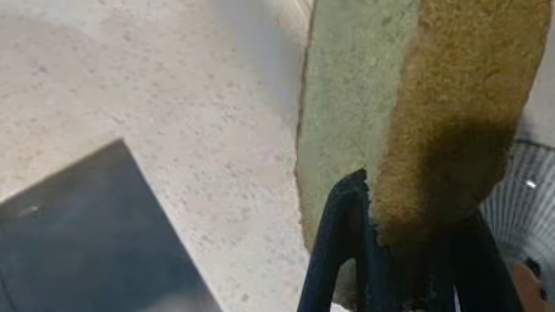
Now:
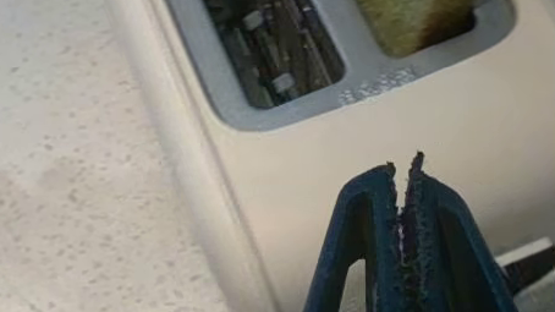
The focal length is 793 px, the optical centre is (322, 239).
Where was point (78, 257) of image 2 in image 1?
[142, 78]
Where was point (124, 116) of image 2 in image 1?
out of view
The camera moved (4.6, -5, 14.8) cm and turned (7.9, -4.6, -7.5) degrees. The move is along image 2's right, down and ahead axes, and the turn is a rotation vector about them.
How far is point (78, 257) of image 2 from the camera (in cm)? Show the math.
In image 1: (142, 78)
Lens distortion: small
With the camera's turn undone = (142, 78) rotated by (-7.9, 4.6, 7.5) degrees = (225, 173)
Disparity in x = 225 - 78 = 147 px
Pixels from centre = 225 - 322 = -97 px
Depth = (focal length * move right - pixels from centre * move ahead) / disparity = (793 * 4.6 - (-97) * 14.8) / 147 = (3647.8 - (-1435.6)) / 147 = 5083.4 / 147 = 34.6 cm
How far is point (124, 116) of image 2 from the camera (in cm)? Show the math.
In image 1: out of view, so can't triangulate
Estimated depth ~ 37.2 cm
